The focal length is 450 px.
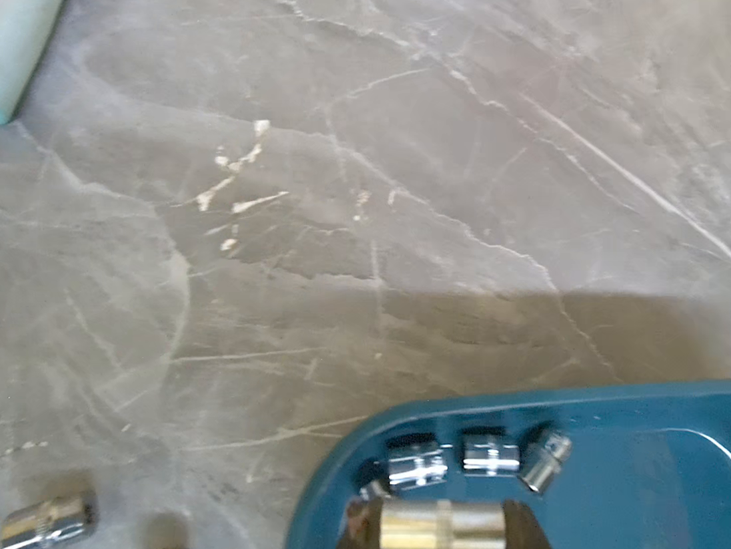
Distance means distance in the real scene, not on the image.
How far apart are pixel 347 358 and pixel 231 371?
0.180 feet

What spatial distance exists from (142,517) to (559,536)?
19.0 cm

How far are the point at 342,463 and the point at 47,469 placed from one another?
141mm

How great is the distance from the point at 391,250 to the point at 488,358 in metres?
0.077

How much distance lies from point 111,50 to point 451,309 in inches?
9.29

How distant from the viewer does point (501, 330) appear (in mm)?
236

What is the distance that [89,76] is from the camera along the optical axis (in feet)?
0.895

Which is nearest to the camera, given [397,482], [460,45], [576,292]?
[397,482]

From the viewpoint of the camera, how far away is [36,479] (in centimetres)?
21.4

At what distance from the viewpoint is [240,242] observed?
24.8cm

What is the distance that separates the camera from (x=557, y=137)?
0.274 meters

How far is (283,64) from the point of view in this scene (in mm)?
281

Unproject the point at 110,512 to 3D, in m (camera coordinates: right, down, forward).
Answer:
(-0.106, 0.095, 0.211)

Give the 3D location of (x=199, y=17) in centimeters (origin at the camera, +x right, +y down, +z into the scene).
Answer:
(-9.6, -14.5, 28.8)

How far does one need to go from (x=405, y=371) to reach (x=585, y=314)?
10.8cm

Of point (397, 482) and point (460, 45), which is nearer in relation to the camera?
point (397, 482)

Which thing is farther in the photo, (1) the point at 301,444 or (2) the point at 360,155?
(2) the point at 360,155

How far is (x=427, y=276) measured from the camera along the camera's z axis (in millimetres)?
245

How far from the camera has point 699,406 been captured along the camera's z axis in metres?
0.189

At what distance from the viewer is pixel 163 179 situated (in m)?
0.257

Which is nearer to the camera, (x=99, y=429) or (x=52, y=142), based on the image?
(x=99, y=429)

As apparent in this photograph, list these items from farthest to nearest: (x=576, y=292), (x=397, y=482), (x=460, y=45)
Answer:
(x=460, y=45) > (x=576, y=292) > (x=397, y=482)

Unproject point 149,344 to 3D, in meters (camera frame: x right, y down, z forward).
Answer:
(-0.100, 0.031, 0.232)
